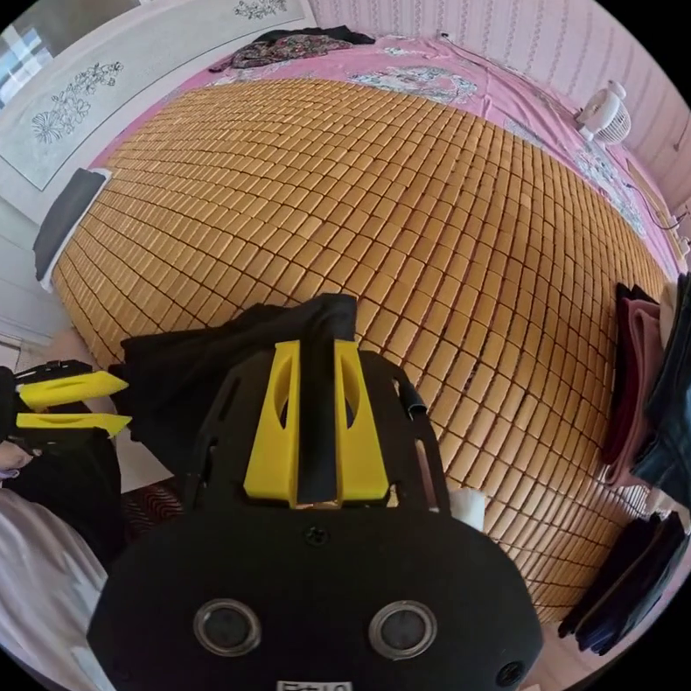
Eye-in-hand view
- depth of the spot at (437, 268)
- Roughly 25.4 cm
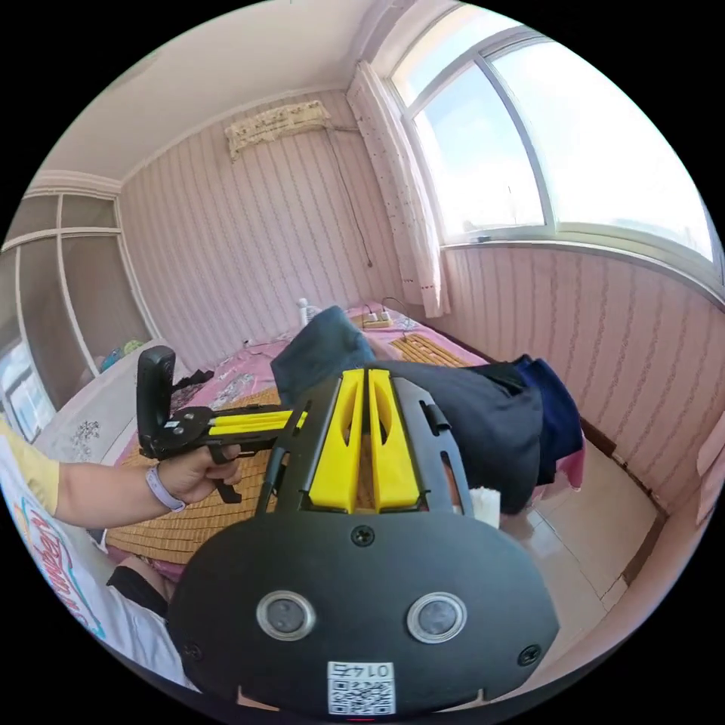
- depth of the spot at (457, 254)
- Roughly 125.1 cm
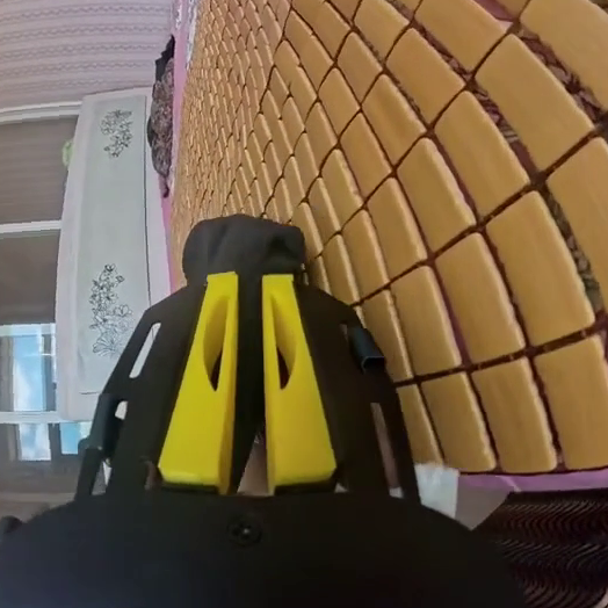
- depth of the spot at (328, 375)
- Roughly 8.2 cm
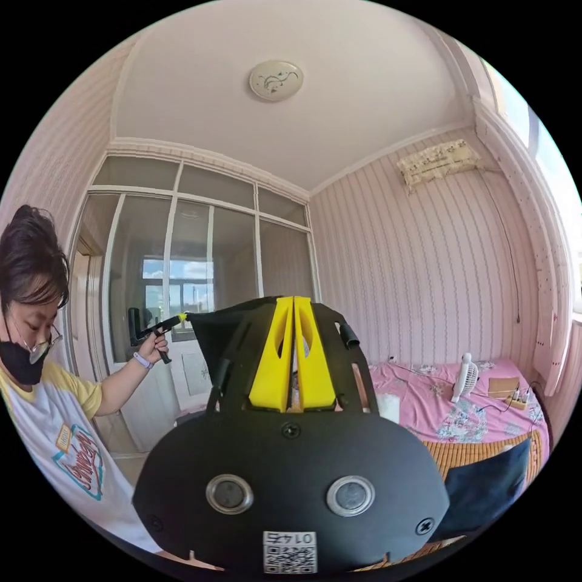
- depth of the spot at (224, 245)
- Roughly 152.3 cm
